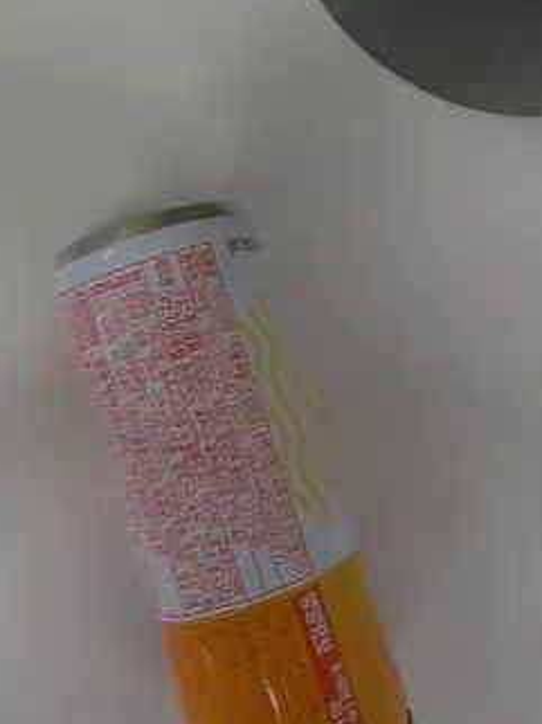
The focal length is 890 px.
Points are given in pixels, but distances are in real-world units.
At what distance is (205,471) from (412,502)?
87mm

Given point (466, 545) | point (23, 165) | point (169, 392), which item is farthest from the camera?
point (466, 545)

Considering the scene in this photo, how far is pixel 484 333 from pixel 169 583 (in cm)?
12.4

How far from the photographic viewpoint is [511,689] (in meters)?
0.262

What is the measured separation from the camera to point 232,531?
0.194 m

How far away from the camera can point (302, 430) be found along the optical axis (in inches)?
8.08

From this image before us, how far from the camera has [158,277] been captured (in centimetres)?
19.3

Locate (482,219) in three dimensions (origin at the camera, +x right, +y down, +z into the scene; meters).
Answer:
(0.065, -0.044, 0.269)

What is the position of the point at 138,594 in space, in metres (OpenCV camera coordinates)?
(-0.035, 0.061, 0.242)

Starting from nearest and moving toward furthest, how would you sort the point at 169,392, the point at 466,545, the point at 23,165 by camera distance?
the point at 169,392
the point at 23,165
the point at 466,545

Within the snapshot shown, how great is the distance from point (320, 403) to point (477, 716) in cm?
9.8

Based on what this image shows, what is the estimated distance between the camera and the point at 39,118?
0.793 ft

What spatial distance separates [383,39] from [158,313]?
11.8 centimetres

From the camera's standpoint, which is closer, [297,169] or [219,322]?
[219,322]

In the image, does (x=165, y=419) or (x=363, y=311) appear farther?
(x=363, y=311)

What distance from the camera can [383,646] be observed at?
8.28 inches

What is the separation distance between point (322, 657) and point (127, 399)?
7.0 cm

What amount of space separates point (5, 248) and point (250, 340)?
8.2cm

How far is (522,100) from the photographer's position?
0.258 m

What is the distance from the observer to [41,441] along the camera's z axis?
0.238m

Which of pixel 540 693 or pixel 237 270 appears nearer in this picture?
pixel 237 270

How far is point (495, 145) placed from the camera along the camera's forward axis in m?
0.271

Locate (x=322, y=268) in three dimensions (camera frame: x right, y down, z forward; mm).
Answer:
(15, -28, 257)
